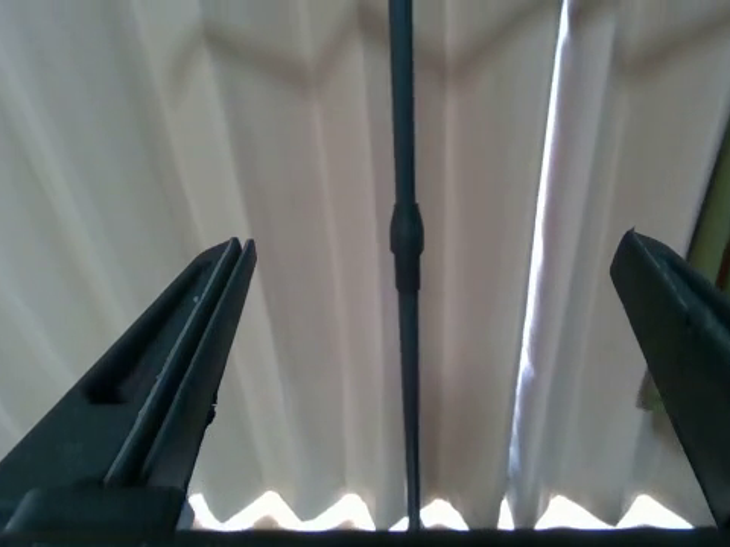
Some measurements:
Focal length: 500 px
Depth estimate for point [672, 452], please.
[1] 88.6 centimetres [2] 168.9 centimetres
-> [1] 88.6 centimetres
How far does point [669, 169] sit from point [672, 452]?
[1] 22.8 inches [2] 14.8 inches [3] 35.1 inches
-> [1] 22.8 inches
